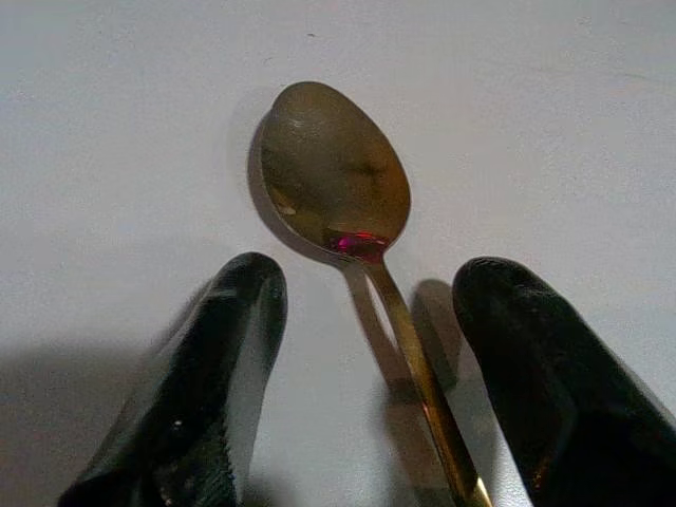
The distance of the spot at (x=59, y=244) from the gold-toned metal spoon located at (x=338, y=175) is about 73 mm.
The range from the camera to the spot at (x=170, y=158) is 119 mm.
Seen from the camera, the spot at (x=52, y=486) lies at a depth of 81 mm.
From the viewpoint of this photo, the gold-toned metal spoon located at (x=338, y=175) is 119 mm away.
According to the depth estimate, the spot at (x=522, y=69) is 166 mm from the camera.
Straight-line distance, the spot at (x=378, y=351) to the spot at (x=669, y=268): 88 mm.
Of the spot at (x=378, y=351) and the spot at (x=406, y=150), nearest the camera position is the spot at (x=378, y=351).
